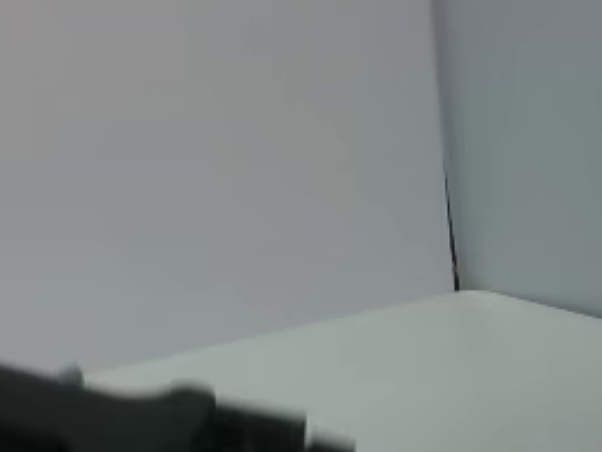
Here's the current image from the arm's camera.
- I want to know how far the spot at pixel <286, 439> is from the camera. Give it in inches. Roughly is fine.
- 21 in
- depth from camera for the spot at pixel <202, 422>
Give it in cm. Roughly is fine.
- 51 cm
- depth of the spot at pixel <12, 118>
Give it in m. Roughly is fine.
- 0.89 m
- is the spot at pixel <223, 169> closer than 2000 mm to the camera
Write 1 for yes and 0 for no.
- 1
